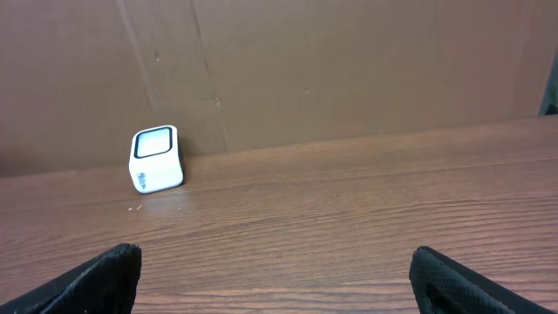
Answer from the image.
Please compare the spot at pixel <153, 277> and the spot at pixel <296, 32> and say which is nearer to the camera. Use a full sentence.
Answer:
In the comparison between the spot at pixel <153, 277> and the spot at pixel <296, 32>, the closer to the camera is the spot at pixel <153, 277>.
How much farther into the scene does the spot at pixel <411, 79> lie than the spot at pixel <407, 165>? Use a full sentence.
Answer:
Subtracting the depth of the spot at pixel <407, 165> from that of the spot at pixel <411, 79> gives 8 centimeters.
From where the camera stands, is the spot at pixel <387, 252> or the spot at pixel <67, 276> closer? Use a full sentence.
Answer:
Comparing the spot at pixel <387, 252> with the spot at pixel <67, 276>, the nearer to the camera is the spot at pixel <67, 276>.
